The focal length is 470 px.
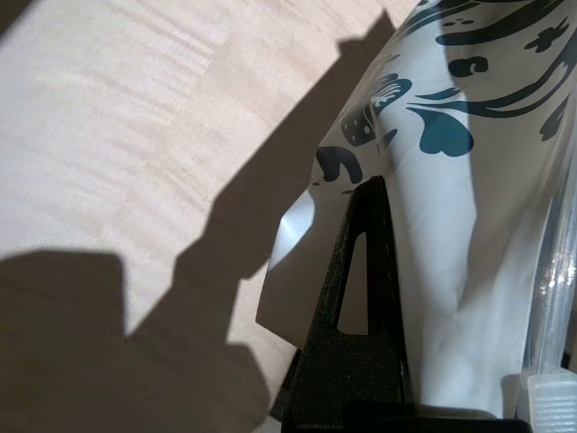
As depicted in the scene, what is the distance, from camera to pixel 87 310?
234mm

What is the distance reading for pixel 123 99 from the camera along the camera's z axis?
25.1 centimetres

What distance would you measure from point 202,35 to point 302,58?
63mm

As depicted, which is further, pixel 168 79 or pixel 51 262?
pixel 168 79

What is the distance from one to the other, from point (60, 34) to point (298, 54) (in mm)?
131

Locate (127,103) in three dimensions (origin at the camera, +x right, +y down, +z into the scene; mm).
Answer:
(-82, -59, 252)

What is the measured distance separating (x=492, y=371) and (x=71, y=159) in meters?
0.224

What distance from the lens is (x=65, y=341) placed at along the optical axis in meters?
0.228

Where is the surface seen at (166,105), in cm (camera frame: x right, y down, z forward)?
(-6.5, -6.0, 26.0)

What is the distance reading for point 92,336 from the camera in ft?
0.764

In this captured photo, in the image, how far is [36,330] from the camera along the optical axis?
8.83 inches

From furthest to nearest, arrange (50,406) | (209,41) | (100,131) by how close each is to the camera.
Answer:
(209,41) → (100,131) → (50,406)

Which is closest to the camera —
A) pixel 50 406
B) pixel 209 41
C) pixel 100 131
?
pixel 50 406

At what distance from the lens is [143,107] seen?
25.5 centimetres

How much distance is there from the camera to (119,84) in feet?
0.825

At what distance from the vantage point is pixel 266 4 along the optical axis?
11.45 inches

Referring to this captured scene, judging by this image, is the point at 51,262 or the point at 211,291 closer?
the point at 51,262

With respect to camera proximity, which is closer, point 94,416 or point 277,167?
point 94,416

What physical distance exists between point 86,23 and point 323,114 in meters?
0.139

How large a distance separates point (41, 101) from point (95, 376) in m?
0.132

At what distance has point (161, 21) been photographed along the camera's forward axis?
264 mm

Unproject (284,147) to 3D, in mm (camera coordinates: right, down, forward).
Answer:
(-1, -42, 286)

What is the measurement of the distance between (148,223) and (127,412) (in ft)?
0.301
